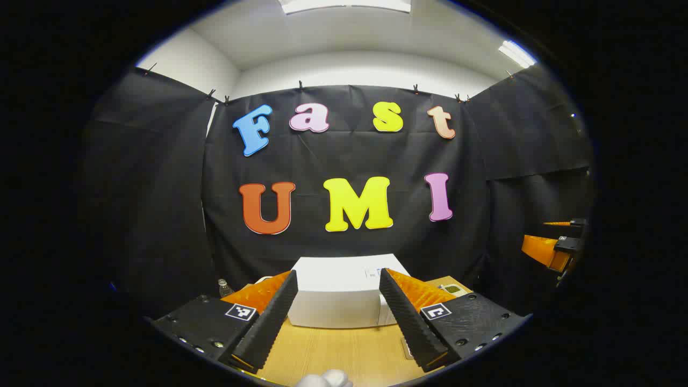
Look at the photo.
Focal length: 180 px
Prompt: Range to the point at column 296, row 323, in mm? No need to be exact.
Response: 395 millimetres.

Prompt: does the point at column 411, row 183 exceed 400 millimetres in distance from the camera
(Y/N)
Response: Y.

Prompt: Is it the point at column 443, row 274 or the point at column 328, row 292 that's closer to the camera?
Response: The point at column 328, row 292.

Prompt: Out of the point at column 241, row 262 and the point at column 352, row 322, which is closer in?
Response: The point at column 352, row 322.

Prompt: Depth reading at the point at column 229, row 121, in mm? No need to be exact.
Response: 801 millimetres.

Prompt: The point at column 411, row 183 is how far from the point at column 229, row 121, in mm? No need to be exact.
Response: 1160 millimetres.

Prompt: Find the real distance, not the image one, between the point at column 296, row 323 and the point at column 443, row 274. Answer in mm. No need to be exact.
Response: 851 millimetres.

